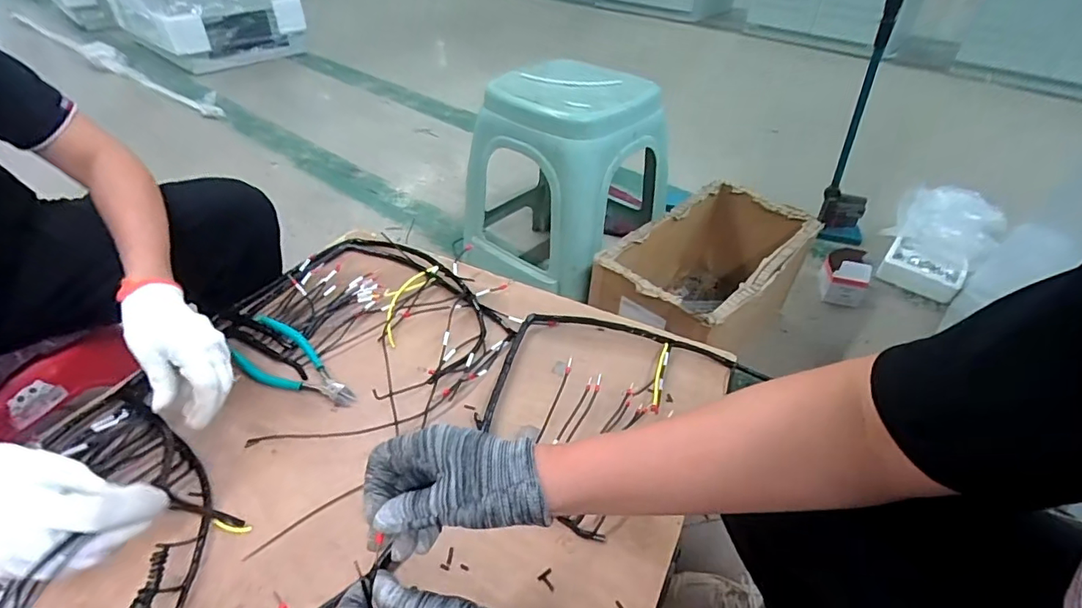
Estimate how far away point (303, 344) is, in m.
0.64
